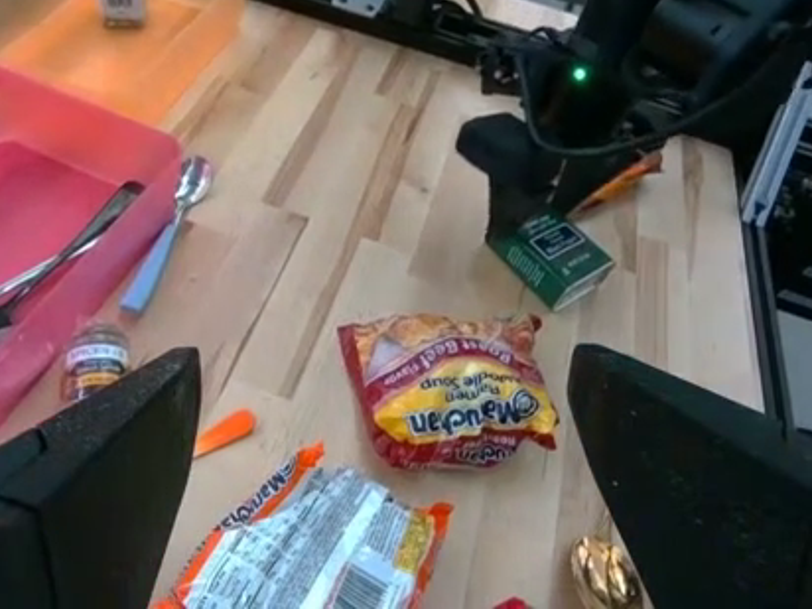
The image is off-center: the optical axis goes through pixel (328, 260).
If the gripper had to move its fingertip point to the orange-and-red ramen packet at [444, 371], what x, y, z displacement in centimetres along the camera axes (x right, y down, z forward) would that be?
6.1, 5.0, 28.4
